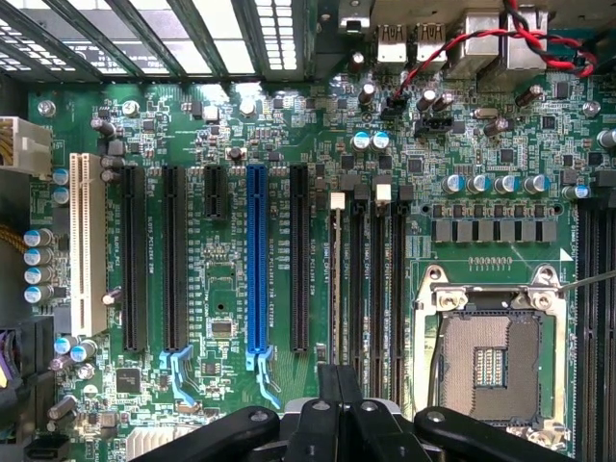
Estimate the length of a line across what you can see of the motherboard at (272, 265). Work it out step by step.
Physical span ≈ 27.2 cm
Endpoints: (28, 269), (578, 260)
Span in pixels = √((578 − 28)² + (269 − 260)²) = 550 px
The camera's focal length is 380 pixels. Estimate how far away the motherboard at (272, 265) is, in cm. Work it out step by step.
Distance from the camera = focal length × physical span / span in pixels = 380 × 27.2 / 550 = 18.8 cm
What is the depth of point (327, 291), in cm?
19.0
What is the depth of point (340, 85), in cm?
18.9
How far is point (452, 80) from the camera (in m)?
0.19
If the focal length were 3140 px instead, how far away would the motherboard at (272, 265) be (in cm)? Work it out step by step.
Distance from the camera = focal length × physical span / span in pixels = 3140 × 27.2 / 550 = 155.3 cm
